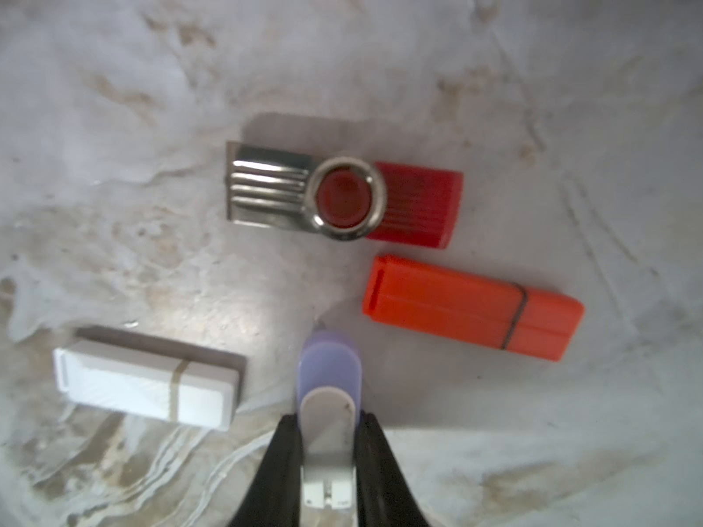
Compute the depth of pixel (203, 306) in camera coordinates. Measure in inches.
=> Around 3.4 in.
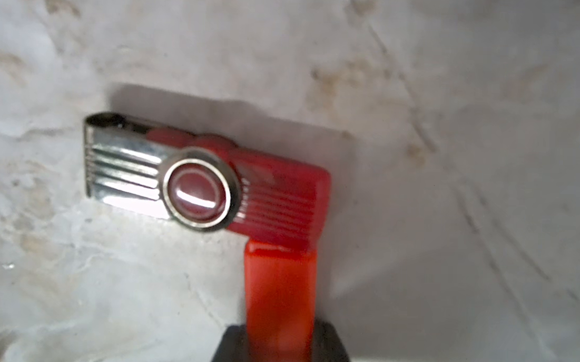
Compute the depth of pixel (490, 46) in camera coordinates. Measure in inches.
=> Around 2.6 in.
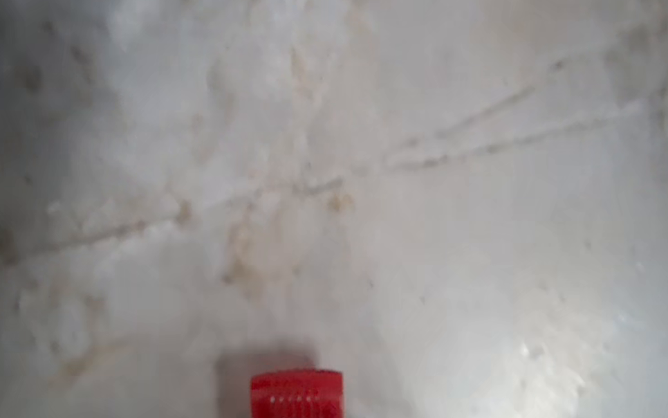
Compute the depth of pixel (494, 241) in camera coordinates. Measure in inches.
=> Around 3.6 in.
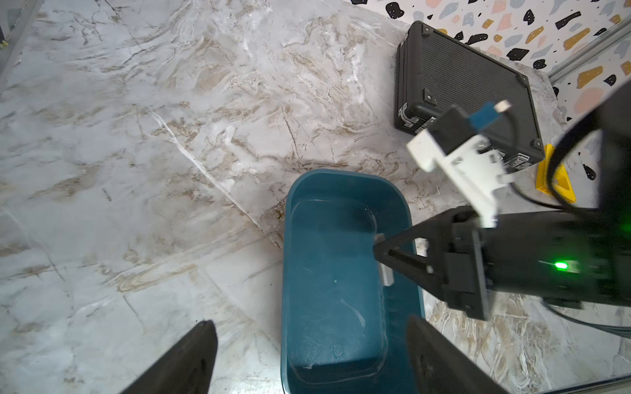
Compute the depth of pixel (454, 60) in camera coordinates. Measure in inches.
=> Around 16.3 in.
